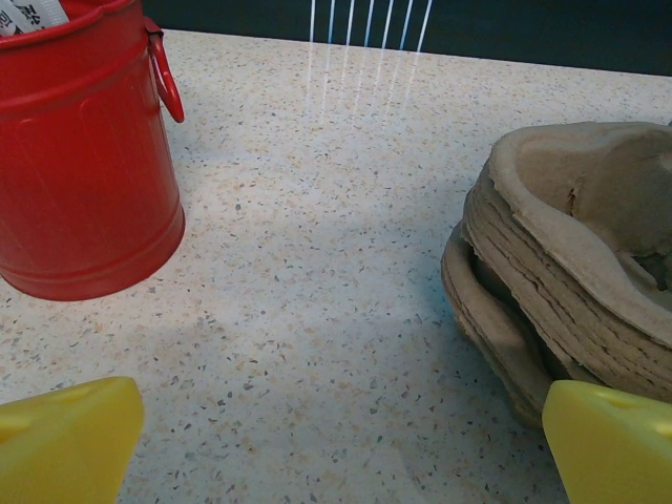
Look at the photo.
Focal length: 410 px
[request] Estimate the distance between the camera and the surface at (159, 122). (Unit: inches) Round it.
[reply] 7 inches
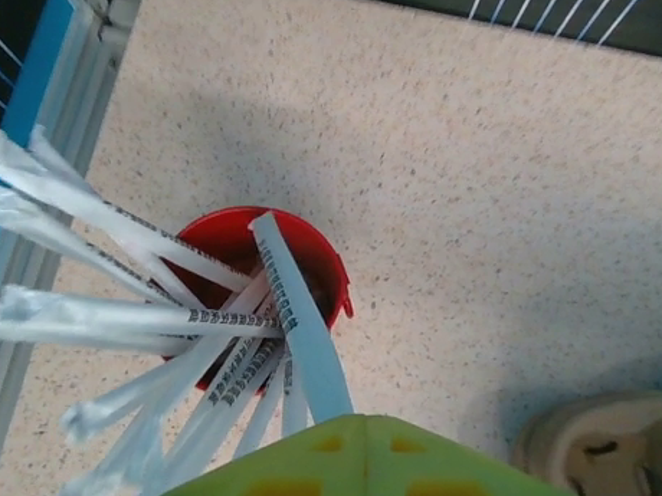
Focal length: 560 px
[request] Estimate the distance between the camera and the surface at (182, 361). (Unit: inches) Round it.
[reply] 10 inches
